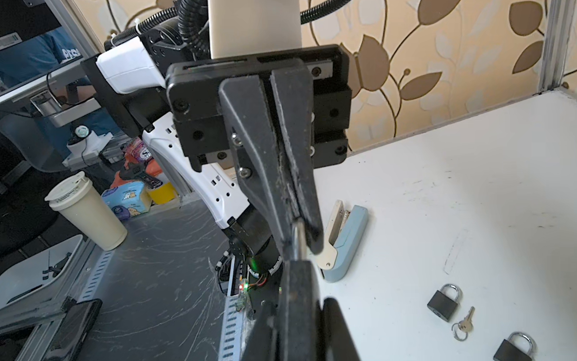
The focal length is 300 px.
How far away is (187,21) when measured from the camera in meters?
0.168

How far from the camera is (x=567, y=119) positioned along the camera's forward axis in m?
0.613

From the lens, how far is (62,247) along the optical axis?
126.3 cm

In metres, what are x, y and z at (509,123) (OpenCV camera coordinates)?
(0.517, -0.126, 0.664)

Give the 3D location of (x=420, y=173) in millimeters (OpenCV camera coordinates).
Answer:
(295, -17, 651)

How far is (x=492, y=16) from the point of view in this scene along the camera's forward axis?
0.642 metres

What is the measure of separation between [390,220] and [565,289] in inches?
10.42

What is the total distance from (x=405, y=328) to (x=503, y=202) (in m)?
0.288

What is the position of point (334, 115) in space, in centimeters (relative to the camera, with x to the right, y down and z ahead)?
(3.0, -3.9, 18.4)

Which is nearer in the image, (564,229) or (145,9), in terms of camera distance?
(564,229)

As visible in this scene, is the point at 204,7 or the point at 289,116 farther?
the point at 204,7

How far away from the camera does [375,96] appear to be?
2.467ft

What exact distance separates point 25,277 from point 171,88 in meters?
1.476

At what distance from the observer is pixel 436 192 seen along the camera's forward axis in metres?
0.602

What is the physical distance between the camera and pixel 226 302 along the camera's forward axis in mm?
589

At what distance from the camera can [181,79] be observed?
0.144 meters

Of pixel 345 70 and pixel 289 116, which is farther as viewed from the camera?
pixel 345 70

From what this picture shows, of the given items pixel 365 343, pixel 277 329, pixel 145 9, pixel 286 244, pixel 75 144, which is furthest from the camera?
pixel 75 144

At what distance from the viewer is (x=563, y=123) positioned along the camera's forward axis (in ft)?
2.006

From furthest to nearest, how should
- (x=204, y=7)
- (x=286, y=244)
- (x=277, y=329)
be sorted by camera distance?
(x=204, y=7) > (x=286, y=244) > (x=277, y=329)

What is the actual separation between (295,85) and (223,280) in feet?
1.778

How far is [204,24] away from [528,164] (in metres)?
0.662

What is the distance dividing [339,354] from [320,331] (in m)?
0.011
